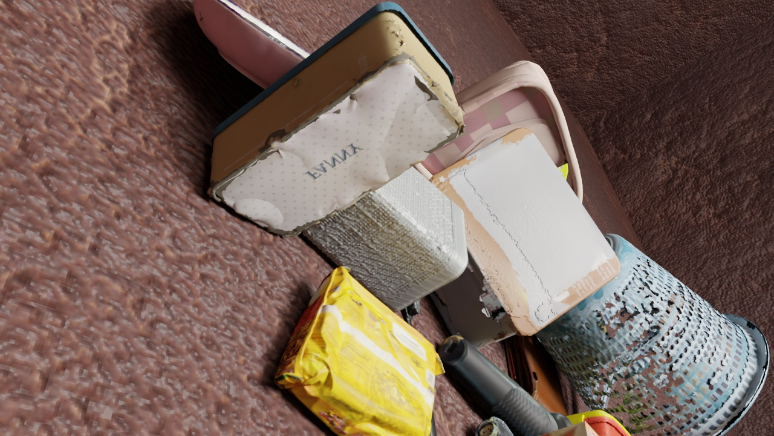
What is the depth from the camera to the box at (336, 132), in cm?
37.6
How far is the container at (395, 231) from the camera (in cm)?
47.2
